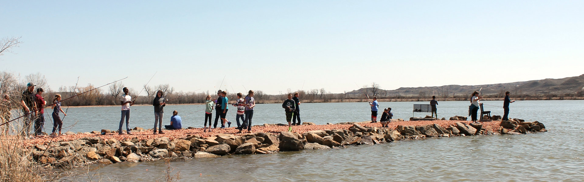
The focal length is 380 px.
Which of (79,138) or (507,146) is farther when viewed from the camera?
(507,146)

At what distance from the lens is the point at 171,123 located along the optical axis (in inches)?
590

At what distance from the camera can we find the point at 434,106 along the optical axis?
2019 centimetres

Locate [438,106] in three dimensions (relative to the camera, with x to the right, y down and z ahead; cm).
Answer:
(2517, 263, 6450)

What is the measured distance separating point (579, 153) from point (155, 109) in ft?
44.2

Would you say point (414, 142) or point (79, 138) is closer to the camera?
point (79, 138)

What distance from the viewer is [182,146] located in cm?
1107

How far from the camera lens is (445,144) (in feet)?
44.7

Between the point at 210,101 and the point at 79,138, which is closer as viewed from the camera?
the point at 79,138

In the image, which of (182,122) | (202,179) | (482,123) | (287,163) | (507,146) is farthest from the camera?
(182,122)

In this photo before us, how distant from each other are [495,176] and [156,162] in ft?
28.0

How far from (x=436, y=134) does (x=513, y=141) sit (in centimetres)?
277

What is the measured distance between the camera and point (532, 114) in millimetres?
35719

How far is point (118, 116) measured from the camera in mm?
42438

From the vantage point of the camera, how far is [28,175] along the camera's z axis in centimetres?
509

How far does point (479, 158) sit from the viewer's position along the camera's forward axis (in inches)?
435

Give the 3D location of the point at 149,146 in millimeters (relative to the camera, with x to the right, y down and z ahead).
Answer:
(-4083, 1611, 10797)

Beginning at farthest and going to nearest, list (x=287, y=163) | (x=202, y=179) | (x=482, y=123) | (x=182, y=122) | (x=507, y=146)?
1. (x=182, y=122)
2. (x=482, y=123)
3. (x=507, y=146)
4. (x=287, y=163)
5. (x=202, y=179)

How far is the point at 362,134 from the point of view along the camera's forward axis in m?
14.4

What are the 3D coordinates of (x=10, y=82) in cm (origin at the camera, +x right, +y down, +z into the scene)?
(-409, -12, 546)

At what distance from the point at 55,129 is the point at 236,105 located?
528 cm

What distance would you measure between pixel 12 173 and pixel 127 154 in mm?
5622

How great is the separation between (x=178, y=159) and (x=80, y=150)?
250cm
